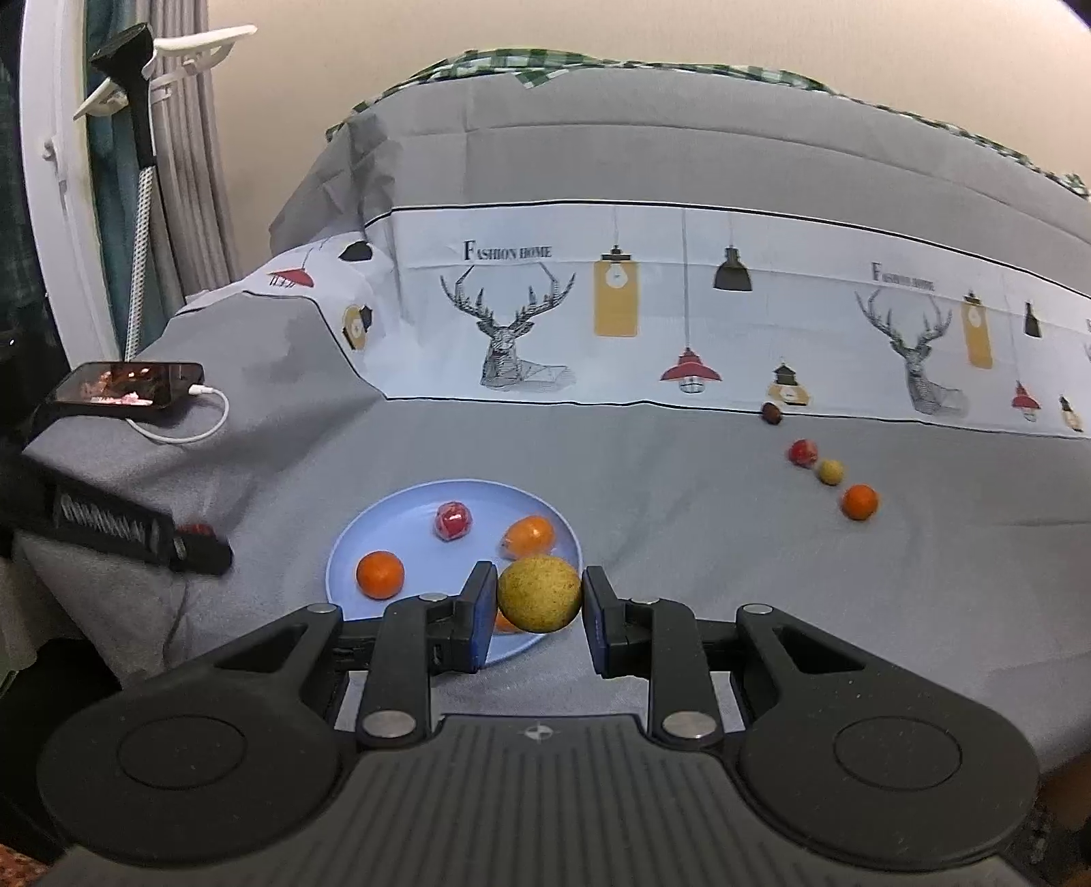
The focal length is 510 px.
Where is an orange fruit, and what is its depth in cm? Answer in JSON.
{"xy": [380, 574], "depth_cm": 37.1}
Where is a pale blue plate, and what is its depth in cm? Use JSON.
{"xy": [395, 525], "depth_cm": 44.6}
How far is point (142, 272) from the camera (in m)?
0.61
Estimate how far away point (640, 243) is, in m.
0.68
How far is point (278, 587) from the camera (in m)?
0.37
